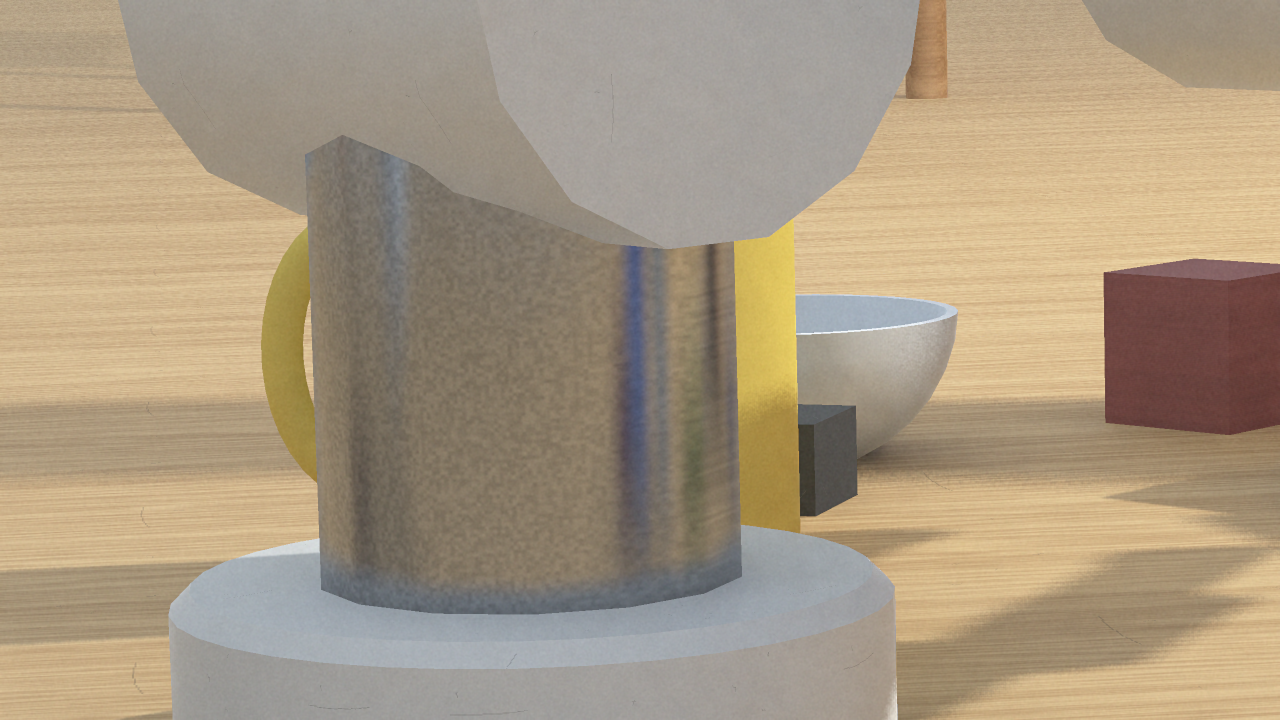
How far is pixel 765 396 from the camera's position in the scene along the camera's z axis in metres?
0.927

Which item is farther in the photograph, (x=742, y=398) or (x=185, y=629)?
(x=742, y=398)

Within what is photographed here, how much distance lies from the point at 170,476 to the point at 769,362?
0.854 ft

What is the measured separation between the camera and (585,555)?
2.382 ft

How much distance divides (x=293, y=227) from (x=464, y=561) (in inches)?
45.71

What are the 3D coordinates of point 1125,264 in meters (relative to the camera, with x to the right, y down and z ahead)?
(0.195, -0.038, 1.617)

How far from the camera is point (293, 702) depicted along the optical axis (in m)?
0.712

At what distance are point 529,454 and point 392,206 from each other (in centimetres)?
5.1

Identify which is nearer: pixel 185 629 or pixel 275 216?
pixel 185 629

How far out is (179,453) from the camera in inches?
46.16

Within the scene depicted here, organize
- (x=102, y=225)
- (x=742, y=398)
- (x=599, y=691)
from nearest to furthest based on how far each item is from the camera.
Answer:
(x=599, y=691) → (x=742, y=398) → (x=102, y=225)

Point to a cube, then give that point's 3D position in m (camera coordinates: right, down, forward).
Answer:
(1193, 346), at (0.159, -0.004, 1.158)

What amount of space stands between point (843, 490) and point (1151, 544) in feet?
0.340

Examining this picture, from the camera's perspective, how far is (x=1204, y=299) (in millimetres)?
1153

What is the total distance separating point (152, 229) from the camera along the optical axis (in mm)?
1885

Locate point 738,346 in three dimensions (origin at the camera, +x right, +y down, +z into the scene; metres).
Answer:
(0.022, -0.003, 0.918)

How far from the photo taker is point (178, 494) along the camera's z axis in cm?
109.7

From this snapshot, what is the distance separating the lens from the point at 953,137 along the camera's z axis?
2328mm
